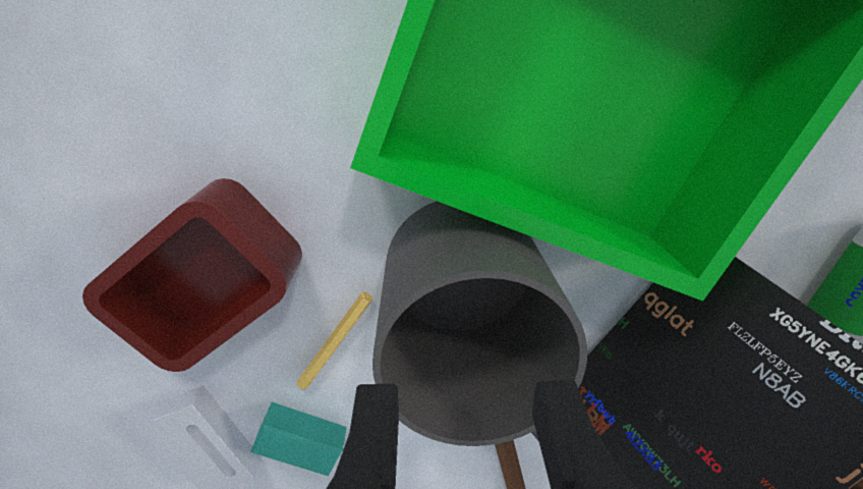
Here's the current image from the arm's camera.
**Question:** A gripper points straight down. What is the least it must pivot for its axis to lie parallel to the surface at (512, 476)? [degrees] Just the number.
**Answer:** 90

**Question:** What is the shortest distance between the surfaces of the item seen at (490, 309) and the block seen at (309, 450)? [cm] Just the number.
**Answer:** 8.2

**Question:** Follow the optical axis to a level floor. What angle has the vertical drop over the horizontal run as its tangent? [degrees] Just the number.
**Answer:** 66

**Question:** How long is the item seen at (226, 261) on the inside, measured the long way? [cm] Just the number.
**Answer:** 6.5

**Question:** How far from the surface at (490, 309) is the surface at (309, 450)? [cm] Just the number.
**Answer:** 12.4

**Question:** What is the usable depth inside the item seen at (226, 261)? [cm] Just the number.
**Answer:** 2.6

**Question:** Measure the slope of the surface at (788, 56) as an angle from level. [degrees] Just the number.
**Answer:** 90

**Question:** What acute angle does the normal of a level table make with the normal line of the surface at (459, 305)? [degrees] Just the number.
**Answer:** 0

